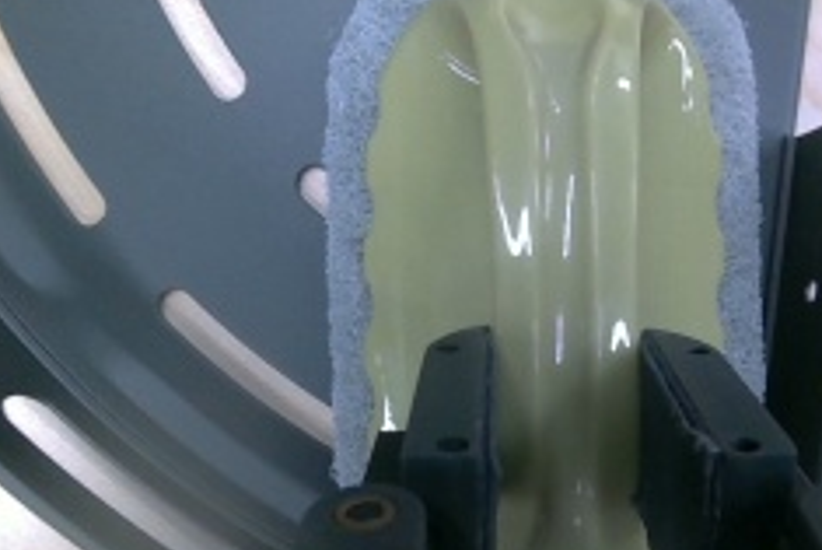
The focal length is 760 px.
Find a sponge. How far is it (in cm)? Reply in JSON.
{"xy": [442, 239], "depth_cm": 11.6}
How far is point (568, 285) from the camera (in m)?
0.099
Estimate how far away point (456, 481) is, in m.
0.076
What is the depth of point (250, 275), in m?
0.164
